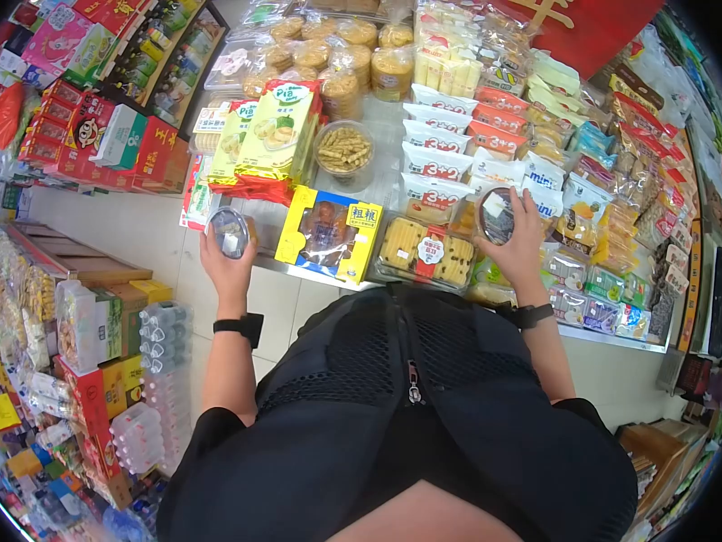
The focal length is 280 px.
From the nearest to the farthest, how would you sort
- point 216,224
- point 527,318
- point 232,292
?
point 527,318 → point 232,292 → point 216,224

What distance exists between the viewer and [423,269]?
1.730 ft

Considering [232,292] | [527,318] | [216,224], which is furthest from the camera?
[216,224]

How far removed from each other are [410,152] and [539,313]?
0.360 metres

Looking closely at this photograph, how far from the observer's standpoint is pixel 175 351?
119.4 centimetres

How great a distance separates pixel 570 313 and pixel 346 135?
0.659m

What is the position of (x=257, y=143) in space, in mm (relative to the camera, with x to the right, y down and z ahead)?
(-186, -233, 441)

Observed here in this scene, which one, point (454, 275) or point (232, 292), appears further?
point (454, 275)

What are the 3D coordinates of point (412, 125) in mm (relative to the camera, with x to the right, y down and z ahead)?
(103, -278, 474)

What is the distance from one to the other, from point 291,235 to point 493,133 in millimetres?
459

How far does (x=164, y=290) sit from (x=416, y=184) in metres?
1.508

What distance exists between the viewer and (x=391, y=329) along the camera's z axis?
0.260 meters

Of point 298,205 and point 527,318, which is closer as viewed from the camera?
point 527,318

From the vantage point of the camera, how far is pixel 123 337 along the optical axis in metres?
0.956

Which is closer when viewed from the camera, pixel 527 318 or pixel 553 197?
pixel 527 318

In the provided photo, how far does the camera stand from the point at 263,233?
63.0 cm

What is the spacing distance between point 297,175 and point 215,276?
9.61 inches

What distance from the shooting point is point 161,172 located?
1139 millimetres

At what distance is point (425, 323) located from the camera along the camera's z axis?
262 mm

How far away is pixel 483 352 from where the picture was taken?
22.8cm

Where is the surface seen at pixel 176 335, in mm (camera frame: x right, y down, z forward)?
(-969, 348, 1202)

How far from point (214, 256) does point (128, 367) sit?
1209 millimetres

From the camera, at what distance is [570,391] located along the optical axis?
302mm
